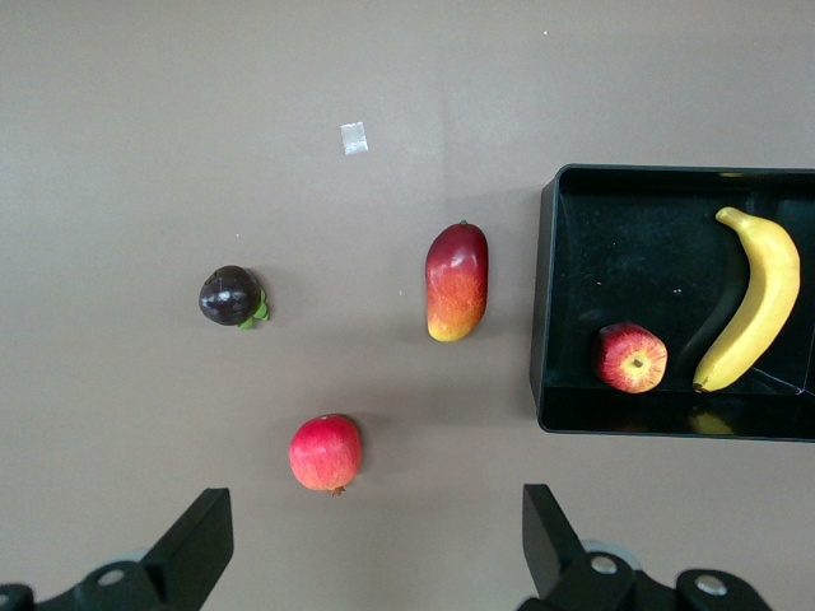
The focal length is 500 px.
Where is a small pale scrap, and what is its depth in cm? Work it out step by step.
Pixel: (353, 139)
Edge pixels: (350, 122), (356, 152)
Size in the image = sqrt((356 - 350)**2 + (152 - 122)**2) = 31 px
Real size ~ 3.1 cm
Depth = focal length * real size / size in the image = 500 * 3.1 / 31 = 50.0 cm
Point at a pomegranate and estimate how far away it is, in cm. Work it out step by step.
Pixel: (325, 453)
Edge pixels: (325, 415), (325, 490)
Size in the image = 490 - 415 = 75 px
Real size ~ 7.8 cm
Depth = focal length * real size / size in the image = 500 * 7.8 / 75 = 52.0 cm
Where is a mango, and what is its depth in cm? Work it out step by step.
Pixel: (457, 281)
Edge pixels: (457, 224), (457, 340)
Size in the image = 340 - 224 = 116 px
Real size ~ 11.5 cm
Depth = focal length * real size / size in the image = 500 * 11.5 / 116 = 49.6 cm
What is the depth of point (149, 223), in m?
0.535
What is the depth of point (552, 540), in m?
0.116
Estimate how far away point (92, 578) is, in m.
0.103
